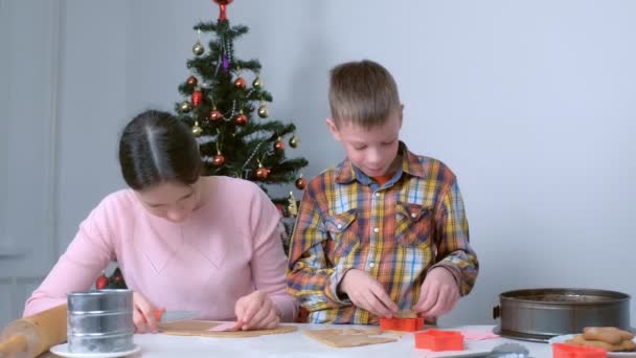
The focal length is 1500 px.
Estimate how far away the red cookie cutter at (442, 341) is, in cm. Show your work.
Edge pixels: (414, 340), (464, 340)
True span parallel to the image plane ≈ 8.1 cm
Span in the image = 464 - 414 = 50 px
Depth = focal length · true span / span in the image = 1500 · 8.1 / 50 = 243.0 cm
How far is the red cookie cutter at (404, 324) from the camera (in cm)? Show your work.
Edge pixels: (379, 325), (424, 324)
True span parallel to the image plane ≈ 7.9 cm
Span in the image = √((424 - 379)² + (325 - 324)²) = 45 px
Depth = focal length · true span / span in the image = 1500 · 7.9 / 45 = 263.3 cm
